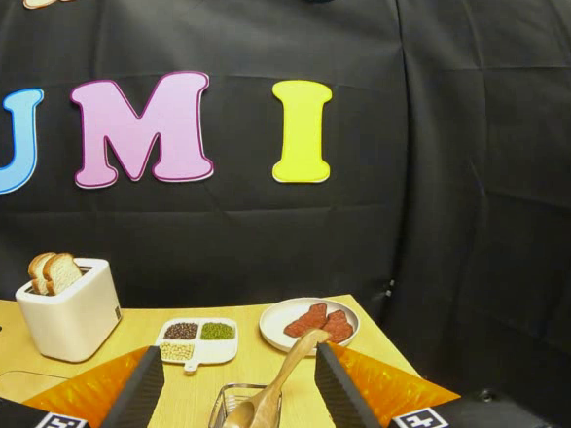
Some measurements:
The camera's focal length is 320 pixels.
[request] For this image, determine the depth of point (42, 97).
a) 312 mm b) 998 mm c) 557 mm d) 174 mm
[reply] c
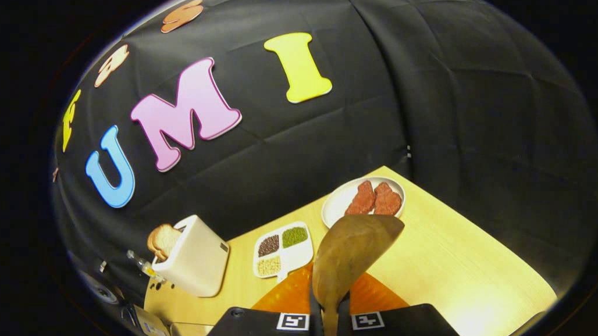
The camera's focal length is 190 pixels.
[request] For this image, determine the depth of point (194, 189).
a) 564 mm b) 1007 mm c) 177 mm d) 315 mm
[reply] a
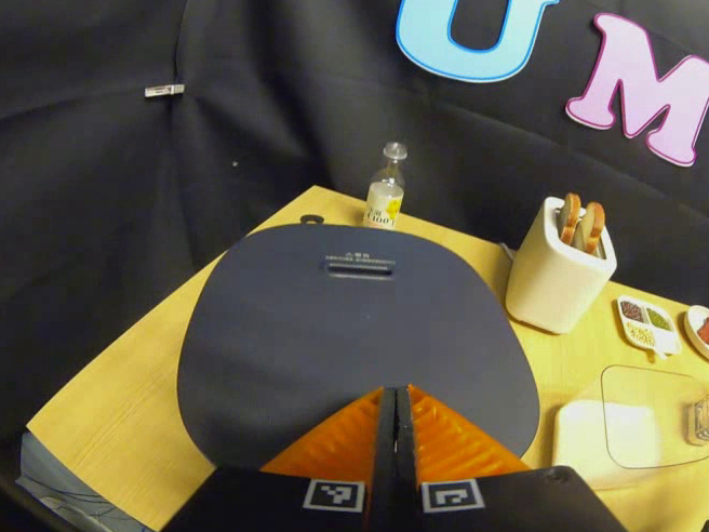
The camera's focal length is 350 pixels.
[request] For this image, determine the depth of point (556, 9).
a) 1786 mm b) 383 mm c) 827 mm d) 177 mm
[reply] b
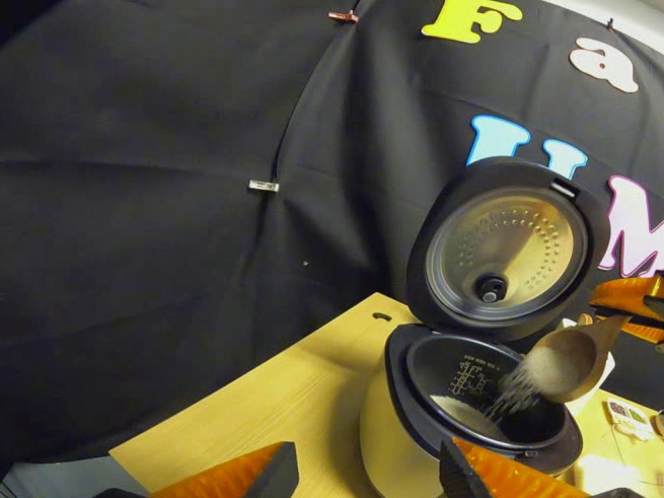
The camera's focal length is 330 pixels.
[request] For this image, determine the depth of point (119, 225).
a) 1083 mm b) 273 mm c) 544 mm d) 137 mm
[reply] c
